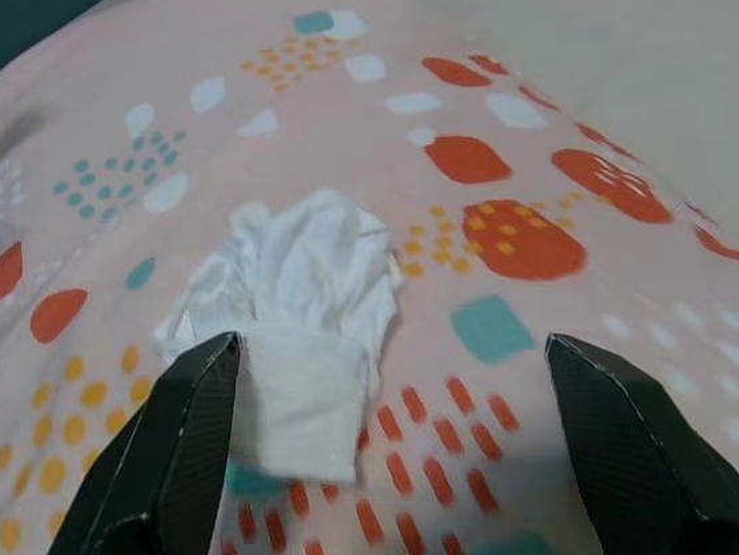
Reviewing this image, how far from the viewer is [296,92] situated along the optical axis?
24.9cm

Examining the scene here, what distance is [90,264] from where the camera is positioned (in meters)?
0.189

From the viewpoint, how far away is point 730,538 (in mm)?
66

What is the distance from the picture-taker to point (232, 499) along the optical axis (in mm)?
122

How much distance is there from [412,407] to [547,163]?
0.116 meters

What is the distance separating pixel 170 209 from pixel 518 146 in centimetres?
13.1

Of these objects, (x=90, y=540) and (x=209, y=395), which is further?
(x=209, y=395)

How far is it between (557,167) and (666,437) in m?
0.136

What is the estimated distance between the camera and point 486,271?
0.482 feet

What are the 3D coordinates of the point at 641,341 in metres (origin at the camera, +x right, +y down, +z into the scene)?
(0.064, 0.015, 0.131)

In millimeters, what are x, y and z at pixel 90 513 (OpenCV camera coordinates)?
(-34, 28, 64)

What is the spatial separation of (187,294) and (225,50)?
0.647 ft

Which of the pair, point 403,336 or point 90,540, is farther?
point 403,336

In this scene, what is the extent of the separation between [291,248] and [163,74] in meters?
0.209

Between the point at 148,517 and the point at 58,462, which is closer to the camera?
the point at 148,517

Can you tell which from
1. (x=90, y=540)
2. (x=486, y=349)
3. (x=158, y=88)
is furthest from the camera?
(x=158, y=88)

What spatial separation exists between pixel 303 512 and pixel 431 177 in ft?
0.369

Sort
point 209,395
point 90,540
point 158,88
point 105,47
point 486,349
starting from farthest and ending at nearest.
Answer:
point 105,47 → point 158,88 → point 486,349 → point 209,395 → point 90,540

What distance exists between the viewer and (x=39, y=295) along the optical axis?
0.632 feet

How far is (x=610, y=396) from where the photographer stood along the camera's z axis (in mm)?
88

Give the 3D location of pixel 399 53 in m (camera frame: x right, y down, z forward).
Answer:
(0.015, -0.114, 0.278)

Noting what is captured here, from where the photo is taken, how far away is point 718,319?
140 millimetres

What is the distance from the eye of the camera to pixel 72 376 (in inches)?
6.27
